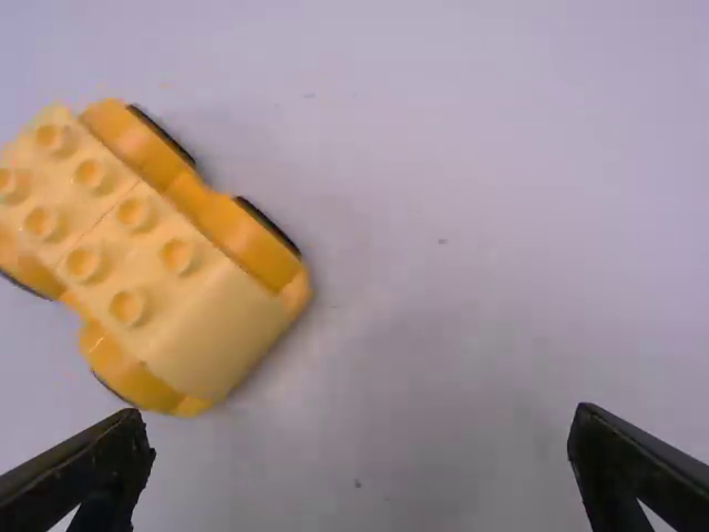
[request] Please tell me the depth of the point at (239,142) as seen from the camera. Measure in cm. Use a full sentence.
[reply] The distance between the lens and the point at (239,142) is 15.2 centimetres.
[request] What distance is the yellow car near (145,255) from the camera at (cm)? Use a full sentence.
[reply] Looking through the camera, the yellow car near (145,255) is about 10.3 centimetres away.
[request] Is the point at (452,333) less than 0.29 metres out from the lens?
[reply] Yes
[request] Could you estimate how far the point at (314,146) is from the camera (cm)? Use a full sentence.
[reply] From the lens, the point at (314,146) is about 15.0 centimetres away.
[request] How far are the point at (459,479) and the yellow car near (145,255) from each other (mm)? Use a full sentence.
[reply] Taking depth into account, the point at (459,479) and the yellow car near (145,255) are 104 millimetres apart.
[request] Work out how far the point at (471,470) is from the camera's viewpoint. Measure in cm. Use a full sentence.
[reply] Along the camera's viewing axis, the point at (471,470) is 12.4 centimetres out.
